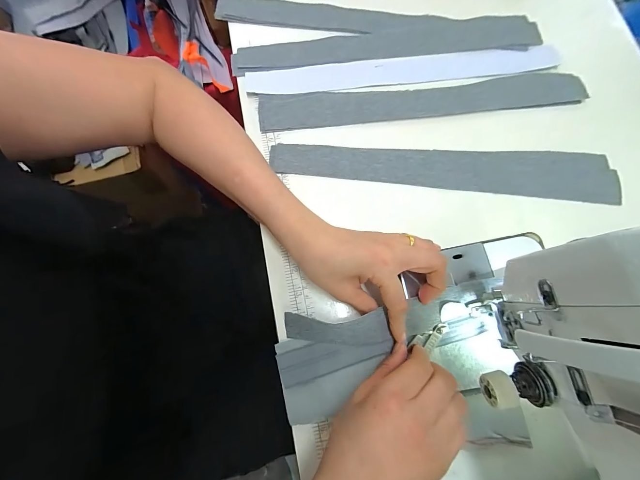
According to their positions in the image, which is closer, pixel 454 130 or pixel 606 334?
pixel 606 334

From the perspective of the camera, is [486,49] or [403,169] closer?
[403,169]

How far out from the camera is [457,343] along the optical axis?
27.9 centimetres

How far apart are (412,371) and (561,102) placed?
375mm

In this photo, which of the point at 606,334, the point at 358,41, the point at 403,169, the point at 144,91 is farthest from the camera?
the point at 358,41

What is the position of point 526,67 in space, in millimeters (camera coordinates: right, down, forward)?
(263, -220, 356)

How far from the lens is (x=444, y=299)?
281mm

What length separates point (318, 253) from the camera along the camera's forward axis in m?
0.251

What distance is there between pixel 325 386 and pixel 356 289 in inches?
4.00

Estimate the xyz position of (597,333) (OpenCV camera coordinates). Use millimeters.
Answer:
(126, 43, 127)

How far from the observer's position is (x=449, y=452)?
20.6 cm

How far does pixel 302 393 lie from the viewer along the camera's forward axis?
26.9 cm

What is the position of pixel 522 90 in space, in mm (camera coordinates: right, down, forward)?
(250, -184, 345)

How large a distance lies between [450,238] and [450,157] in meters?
0.097

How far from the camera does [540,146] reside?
1.127 feet

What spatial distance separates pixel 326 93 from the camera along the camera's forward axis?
34.2cm

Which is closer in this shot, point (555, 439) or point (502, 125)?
point (555, 439)

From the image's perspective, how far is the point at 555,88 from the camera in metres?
0.346

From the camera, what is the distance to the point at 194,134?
0.860ft

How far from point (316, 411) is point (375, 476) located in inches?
3.05

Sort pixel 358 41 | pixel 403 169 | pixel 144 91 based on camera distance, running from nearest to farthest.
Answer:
pixel 144 91
pixel 403 169
pixel 358 41

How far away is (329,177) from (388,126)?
99mm

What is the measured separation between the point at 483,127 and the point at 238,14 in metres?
0.349
